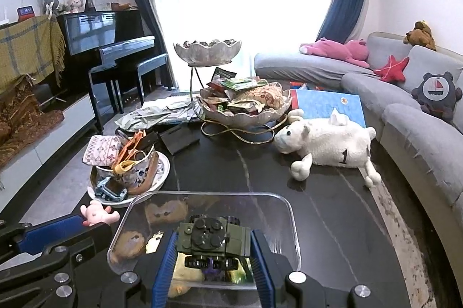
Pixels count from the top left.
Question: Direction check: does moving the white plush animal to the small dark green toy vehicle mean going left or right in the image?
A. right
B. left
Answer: B

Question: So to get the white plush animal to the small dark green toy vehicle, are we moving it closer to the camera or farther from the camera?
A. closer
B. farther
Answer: A

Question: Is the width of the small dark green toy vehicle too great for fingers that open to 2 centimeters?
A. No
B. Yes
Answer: B

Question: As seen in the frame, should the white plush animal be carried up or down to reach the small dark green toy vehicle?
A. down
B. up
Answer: A

